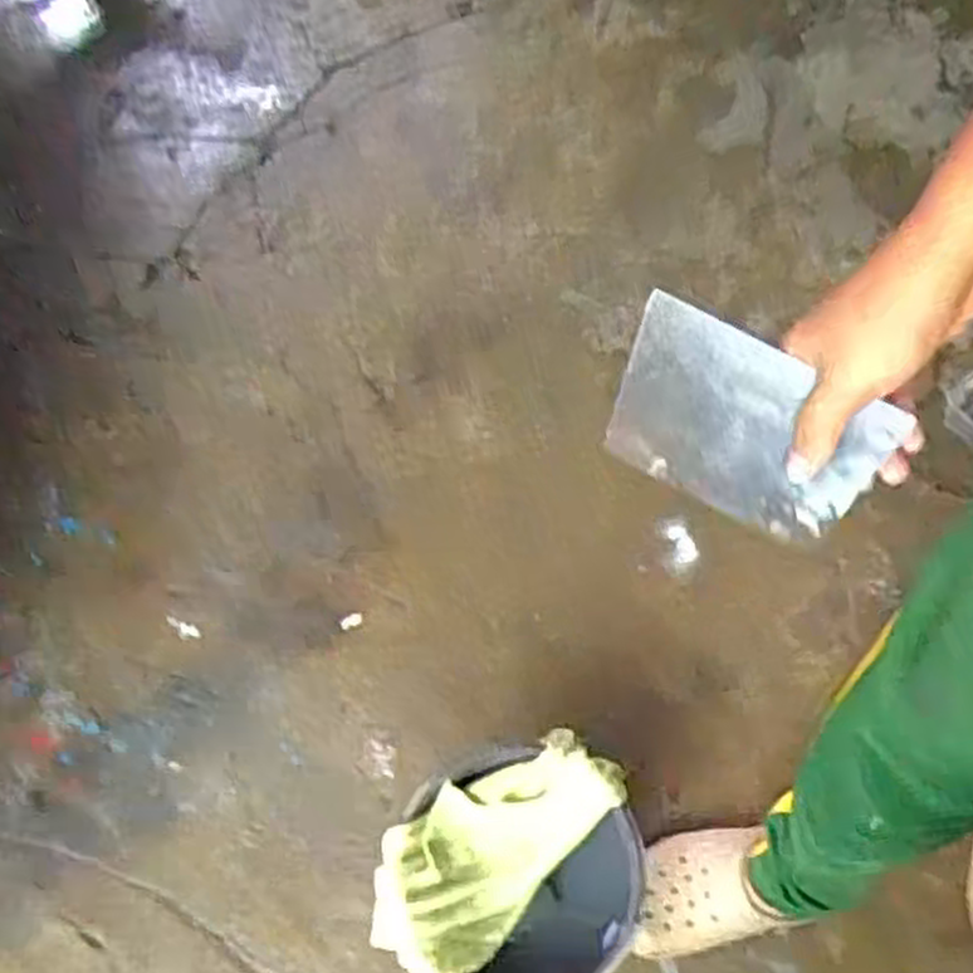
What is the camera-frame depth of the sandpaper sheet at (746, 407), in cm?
52.9
